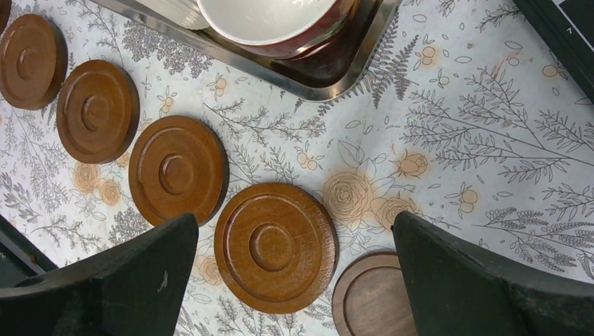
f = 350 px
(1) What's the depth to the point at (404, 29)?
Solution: About 262 mm from the camera.
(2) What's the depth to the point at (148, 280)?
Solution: About 100 mm from the camera.
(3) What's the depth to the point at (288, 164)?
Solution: About 292 mm from the camera.
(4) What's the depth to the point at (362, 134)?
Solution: About 271 mm from the camera.
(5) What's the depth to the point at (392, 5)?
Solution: About 262 mm from the camera.
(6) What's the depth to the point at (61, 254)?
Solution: About 388 mm from the camera.
